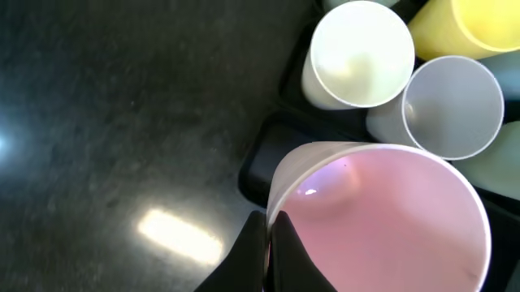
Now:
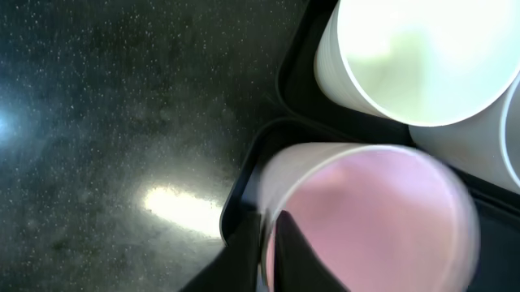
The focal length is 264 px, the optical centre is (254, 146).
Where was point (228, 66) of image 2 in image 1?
[243, 81]
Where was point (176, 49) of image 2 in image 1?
[208, 67]
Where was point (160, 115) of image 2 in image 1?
[194, 111]
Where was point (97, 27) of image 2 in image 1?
[156, 51]
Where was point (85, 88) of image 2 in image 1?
[143, 91]
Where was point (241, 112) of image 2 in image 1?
[251, 111]
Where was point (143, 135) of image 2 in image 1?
[181, 124]
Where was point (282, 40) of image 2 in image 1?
[280, 65]
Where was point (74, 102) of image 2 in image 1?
[134, 100]
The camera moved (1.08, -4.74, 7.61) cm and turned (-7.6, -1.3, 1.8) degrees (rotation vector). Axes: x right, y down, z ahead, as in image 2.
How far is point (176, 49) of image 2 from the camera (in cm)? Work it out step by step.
In image 1: (208, 67)
Lens distortion: small
Without the rotation = (208, 67) rotated by (7.6, 1.3, -1.8) degrees = (209, 29)
Disparity in x = 209 - 176 = 33 px
Pixels from centre = 209 - 254 = -45 px
Depth = (focal length * move right - pixels from centre * move ahead) / disparity = (264 * 1.08 - (-45) * 7.61) / 33 = (285.12 - (-342.45)) / 33 = 627.57 / 33 = 19.0 cm
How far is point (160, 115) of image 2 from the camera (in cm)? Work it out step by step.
In image 1: (194, 111)
Lens distortion: small
Without the rotation = (194, 111) rotated by (7.6, 1.3, -1.8) degrees = (197, 77)
Disparity in y = 77 - 115 = -38 px
Pixels from centre = 77 - 146 = -69 px
Depth = (focal length * move down - pixels from centre * move ahead) / disparity = (264 * (-4.74) - (-69) * 7.61) / (-38) = (-1251.36 - (-525.09)) / (-38) = -726.27 / (-38) = 19.1 cm
